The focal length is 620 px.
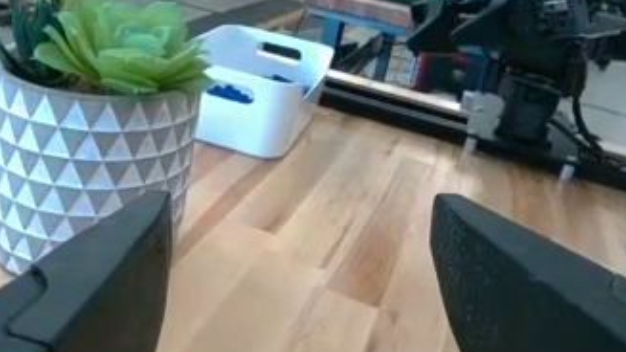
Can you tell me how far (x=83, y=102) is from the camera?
318 millimetres

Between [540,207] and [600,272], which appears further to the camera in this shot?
[540,207]

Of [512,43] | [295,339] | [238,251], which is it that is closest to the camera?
[295,339]

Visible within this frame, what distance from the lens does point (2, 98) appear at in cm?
32.9

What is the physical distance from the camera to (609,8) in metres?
0.592

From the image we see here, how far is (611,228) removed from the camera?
62.1 cm

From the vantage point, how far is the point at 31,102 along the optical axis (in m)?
0.319

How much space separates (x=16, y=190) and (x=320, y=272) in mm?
210

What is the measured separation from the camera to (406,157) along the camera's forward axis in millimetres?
683

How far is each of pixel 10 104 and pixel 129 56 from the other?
73 millimetres

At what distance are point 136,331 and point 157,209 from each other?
0.019 meters

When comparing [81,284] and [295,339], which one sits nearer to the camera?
[81,284]

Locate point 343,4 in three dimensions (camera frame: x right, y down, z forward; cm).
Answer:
(8.7, -50.3, 179.6)

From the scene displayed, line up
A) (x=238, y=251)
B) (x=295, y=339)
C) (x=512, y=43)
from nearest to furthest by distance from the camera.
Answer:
1. (x=295, y=339)
2. (x=238, y=251)
3. (x=512, y=43)

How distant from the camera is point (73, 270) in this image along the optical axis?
7.4 centimetres

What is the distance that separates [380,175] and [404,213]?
0.075 meters

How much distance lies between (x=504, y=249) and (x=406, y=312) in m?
0.349

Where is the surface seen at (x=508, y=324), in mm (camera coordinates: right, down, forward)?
(25, 19, 86)

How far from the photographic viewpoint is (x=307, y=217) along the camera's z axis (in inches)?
20.25

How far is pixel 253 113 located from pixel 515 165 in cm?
32.0

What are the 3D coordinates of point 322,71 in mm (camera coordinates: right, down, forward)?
(10, -122, 719)

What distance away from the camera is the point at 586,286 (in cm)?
7.7

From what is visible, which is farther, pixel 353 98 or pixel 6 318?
pixel 353 98
